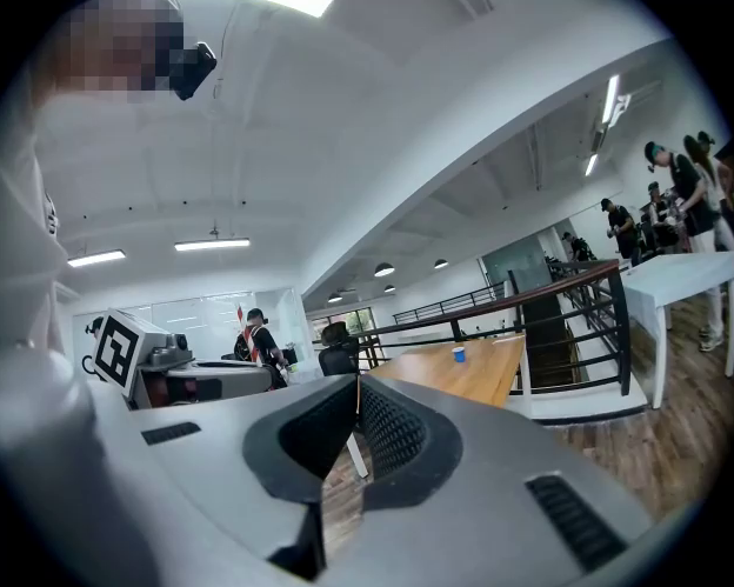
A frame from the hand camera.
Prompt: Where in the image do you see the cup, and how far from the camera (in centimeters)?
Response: (x=459, y=355), 97 cm

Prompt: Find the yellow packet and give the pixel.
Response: No yellow packet in view.

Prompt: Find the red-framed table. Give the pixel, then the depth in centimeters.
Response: Not in the image.

